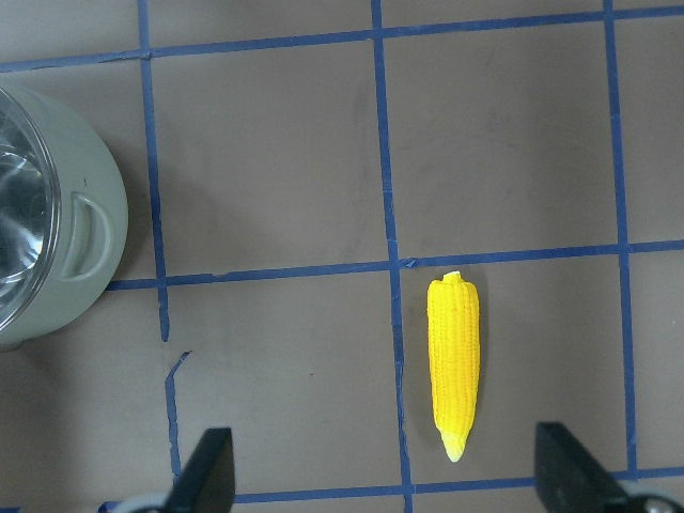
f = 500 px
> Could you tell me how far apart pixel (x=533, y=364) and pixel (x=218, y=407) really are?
I'd say 33.3 cm.
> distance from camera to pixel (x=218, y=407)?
Around 52.4 cm.
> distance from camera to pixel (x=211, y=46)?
51.1 cm.
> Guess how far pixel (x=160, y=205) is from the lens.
Pixel (x=160, y=205) sits about 51.7 cm away.
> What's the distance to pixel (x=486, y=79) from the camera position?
The depth is 50.5 cm.
